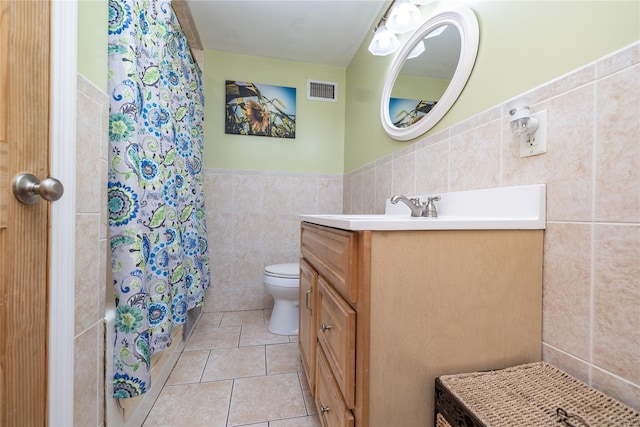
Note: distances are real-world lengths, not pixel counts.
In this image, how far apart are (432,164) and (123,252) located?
125cm

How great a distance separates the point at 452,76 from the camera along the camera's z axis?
1.03 metres

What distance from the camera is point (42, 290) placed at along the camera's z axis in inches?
23.4

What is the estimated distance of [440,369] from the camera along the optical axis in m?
0.63

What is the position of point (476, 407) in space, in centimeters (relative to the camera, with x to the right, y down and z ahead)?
(31, 38, 51)

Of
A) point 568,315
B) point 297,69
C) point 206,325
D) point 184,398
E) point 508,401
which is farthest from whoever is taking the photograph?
point 297,69

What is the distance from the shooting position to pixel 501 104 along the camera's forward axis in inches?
32.3

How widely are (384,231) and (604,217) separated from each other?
18.9 inches

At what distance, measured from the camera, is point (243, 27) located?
1887 millimetres

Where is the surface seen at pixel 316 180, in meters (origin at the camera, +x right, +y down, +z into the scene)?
(-0.03, -0.30, 2.36)

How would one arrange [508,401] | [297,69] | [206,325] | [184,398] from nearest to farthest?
[508,401], [184,398], [206,325], [297,69]

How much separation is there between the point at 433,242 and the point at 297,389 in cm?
109

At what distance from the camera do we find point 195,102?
1.79 meters

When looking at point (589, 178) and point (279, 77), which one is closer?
point (589, 178)

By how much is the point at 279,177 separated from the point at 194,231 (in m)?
0.90

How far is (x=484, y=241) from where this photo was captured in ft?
2.13

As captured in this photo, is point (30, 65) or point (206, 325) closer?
point (30, 65)

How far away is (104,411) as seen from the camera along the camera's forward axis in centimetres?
84

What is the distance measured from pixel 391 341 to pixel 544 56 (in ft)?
2.80

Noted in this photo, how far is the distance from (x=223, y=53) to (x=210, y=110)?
487mm

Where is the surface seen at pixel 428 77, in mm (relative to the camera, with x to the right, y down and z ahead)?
(500, -626, 1200)

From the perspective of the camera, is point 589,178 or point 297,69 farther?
point 297,69

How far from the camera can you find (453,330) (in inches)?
24.9
